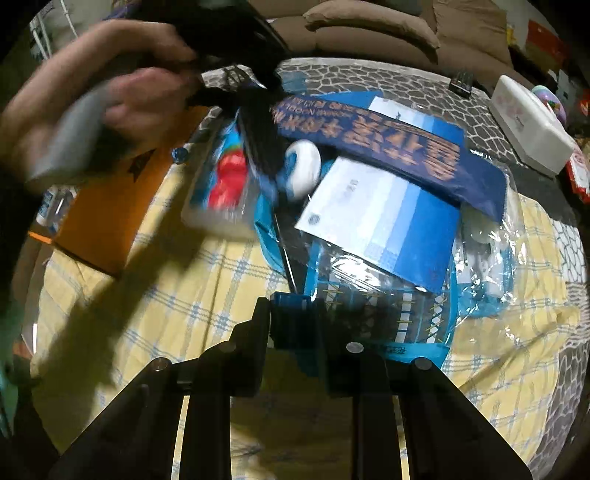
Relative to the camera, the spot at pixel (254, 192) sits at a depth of 0.16 m.
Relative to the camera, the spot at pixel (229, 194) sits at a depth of 0.16 m.
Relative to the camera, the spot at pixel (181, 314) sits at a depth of 0.16 m.
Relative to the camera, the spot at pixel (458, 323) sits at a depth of 0.13 m.
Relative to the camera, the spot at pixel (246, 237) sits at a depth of 0.19 m.
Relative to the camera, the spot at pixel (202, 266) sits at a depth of 0.18 m.
